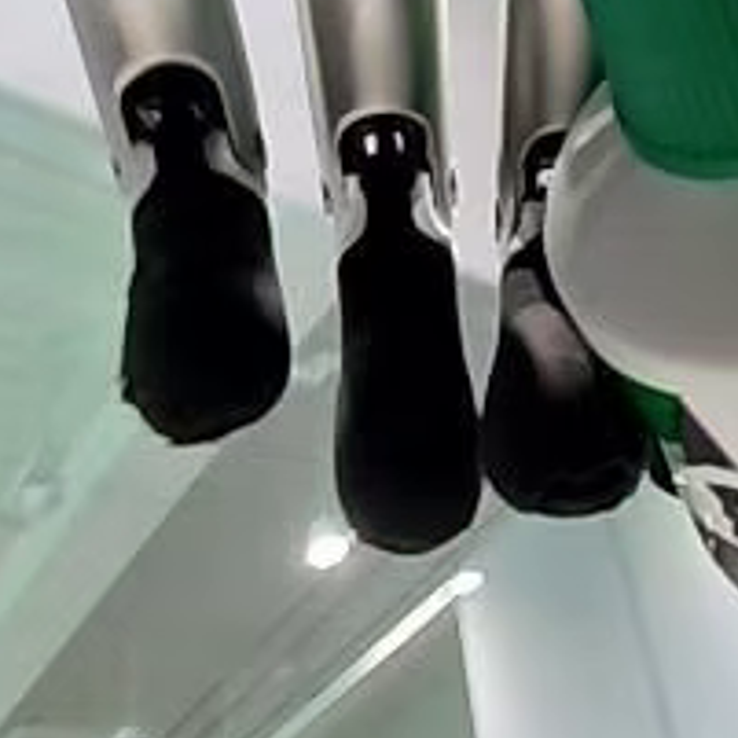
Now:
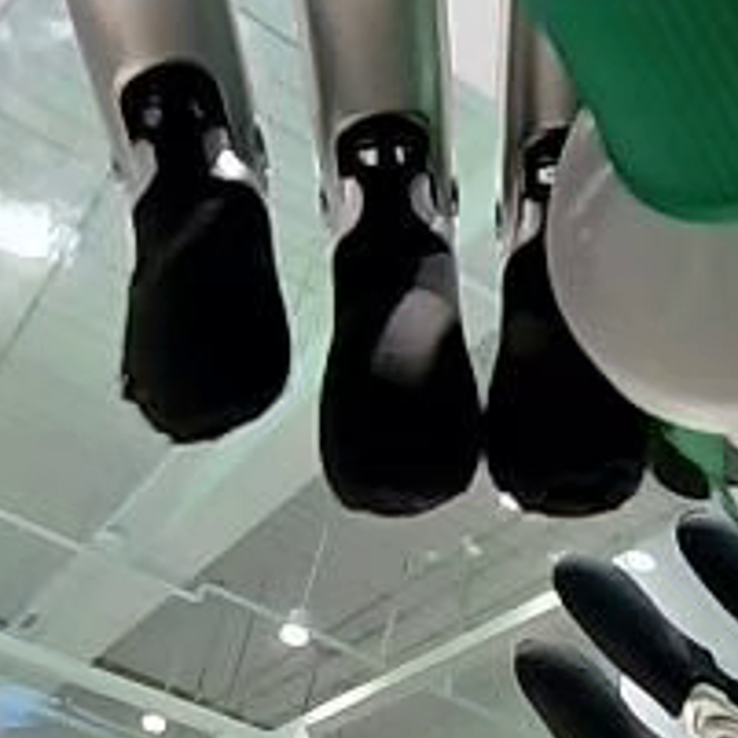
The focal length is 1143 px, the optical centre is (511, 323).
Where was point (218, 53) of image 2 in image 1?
on the gripper
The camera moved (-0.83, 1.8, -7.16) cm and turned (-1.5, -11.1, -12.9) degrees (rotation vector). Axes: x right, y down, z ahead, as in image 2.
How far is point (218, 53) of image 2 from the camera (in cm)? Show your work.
Match in image 1: it moves with the camera, so can't triangulate
Depth by eye ≈ 13.3 cm
